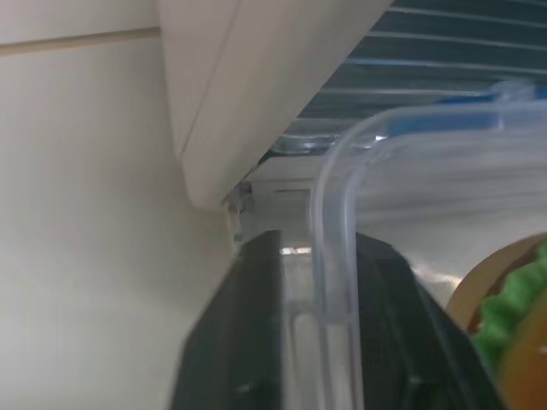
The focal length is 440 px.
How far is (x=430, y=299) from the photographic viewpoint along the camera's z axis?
0.07 meters

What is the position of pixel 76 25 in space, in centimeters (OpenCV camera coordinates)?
(-8.2, -7.5, 18.4)

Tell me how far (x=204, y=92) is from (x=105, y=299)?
0.09 m

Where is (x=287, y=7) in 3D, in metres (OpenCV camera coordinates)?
(0.002, -0.030, 0.065)

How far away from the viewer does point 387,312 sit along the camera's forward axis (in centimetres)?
6.9

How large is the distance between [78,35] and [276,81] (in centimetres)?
14.2

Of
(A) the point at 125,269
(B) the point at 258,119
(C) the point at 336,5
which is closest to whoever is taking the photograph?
(C) the point at 336,5

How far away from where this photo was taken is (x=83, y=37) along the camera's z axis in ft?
0.60

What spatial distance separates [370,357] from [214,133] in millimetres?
62

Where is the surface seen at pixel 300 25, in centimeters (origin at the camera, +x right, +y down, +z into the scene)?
(0.4, -2.7, 6.6)

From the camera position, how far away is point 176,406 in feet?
0.20

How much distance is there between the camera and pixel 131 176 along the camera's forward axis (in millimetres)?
174

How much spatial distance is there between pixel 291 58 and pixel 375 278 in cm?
4.0

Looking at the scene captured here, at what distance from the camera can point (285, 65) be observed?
0.07 meters

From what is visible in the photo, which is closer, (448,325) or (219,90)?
(448,325)

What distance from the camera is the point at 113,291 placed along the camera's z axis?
0.538 ft

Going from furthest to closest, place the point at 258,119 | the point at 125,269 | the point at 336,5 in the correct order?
the point at 125,269 → the point at 258,119 → the point at 336,5

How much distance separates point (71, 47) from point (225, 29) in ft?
0.40

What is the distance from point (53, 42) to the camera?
182 millimetres

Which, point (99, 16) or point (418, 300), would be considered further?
point (99, 16)

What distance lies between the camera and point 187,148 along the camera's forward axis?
145mm

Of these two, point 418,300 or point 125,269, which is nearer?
point 418,300

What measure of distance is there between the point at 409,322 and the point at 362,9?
47 millimetres
